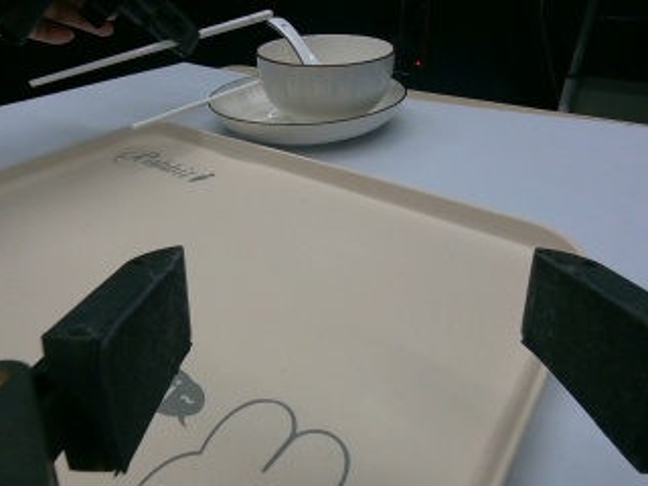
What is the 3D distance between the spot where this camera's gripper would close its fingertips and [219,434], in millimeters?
85

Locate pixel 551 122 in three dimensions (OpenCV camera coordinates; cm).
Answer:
(20.8, -11.0, 40.1)

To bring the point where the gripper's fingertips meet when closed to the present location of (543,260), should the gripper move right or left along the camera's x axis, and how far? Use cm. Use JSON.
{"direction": "right", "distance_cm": 4.0}

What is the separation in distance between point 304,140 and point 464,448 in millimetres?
255

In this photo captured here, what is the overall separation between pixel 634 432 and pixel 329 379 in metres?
0.112

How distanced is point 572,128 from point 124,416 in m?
0.424

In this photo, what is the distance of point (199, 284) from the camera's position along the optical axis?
22.4 centimetres

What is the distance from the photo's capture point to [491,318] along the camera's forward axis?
0.196 m

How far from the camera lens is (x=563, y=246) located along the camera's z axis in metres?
0.224

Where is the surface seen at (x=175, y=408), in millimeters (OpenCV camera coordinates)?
(-55, 62, 163)

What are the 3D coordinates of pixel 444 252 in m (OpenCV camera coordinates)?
(0.065, 0.005, 0.239)

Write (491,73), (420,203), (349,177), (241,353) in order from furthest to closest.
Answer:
(491,73)
(349,177)
(420,203)
(241,353)

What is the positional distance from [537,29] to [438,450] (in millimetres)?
1497

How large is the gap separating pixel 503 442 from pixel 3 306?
23.1 centimetres

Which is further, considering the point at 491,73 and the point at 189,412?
the point at 491,73

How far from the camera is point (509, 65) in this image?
1.406 meters

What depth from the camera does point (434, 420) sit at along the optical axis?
156 mm

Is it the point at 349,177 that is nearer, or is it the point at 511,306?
the point at 511,306

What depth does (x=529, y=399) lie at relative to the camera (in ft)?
0.497

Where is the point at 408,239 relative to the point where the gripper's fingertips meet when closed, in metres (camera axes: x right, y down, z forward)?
(0.040, -0.008, 0.138)

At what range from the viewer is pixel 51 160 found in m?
0.348

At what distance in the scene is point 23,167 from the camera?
0.334m

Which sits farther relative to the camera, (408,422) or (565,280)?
(408,422)

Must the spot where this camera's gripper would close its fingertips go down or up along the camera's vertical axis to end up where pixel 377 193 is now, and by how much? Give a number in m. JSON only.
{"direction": "up", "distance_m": 0.039}

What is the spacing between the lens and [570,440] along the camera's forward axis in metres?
0.149

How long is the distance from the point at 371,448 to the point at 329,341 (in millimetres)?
51

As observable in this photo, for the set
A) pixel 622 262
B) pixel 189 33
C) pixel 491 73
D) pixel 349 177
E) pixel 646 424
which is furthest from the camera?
pixel 491 73
